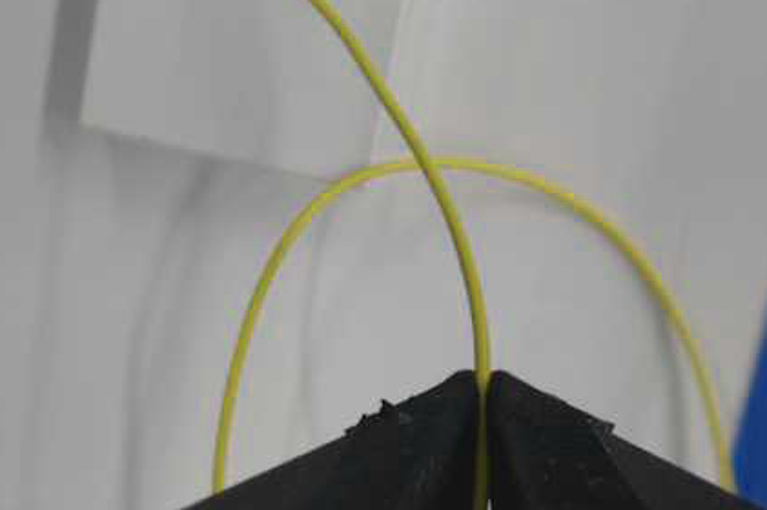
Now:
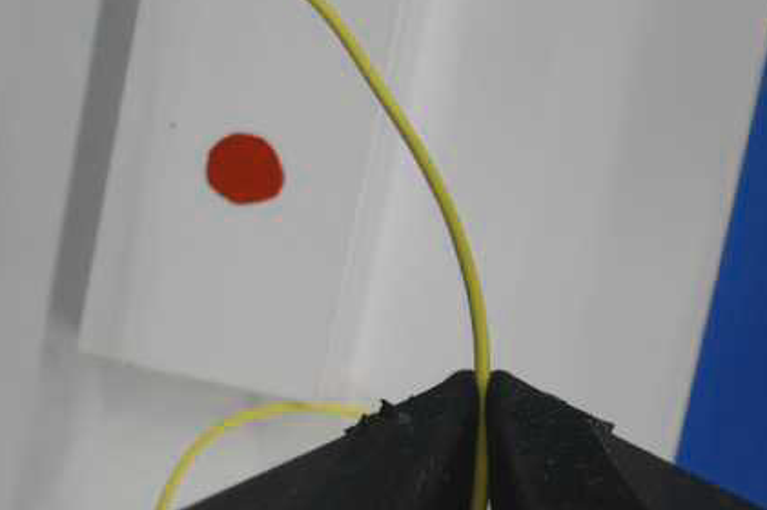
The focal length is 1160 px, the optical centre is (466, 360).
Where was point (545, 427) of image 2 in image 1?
on the gripper
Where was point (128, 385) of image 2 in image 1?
[145, 185]
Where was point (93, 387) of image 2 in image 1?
[105, 187]
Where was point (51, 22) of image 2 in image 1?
out of view
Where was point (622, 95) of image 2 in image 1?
out of view
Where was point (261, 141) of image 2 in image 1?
out of view
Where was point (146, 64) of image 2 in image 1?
out of view
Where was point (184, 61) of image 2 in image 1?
out of view
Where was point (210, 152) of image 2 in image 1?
out of view
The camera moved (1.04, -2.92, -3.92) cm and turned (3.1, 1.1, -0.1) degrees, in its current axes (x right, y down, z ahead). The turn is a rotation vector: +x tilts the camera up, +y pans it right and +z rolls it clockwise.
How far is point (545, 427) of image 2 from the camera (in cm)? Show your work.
Match in image 1: it moves with the camera, so can't triangulate
Estimated depth ≈ 12.6 cm
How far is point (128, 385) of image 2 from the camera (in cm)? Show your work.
Match in image 1: (145, 185)
Lens distortion: small
With the camera's turn undone = (145, 185) rotated by (-3.1, -1.1, 0.1) degrees = (123, 247)
Parallax in y = 247 - 385 = -138 px
Pixels from centre = 247 - 360 = -113 px
Depth = (focal length * move down - pixels from centre * move ahead) / parallax = (1160 * (-2.92) - (-113) * (-3.92)) / (-138) = (-3387.2 - 442.96) / (-138) = -3830.16 / (-138) = 27.8 cm
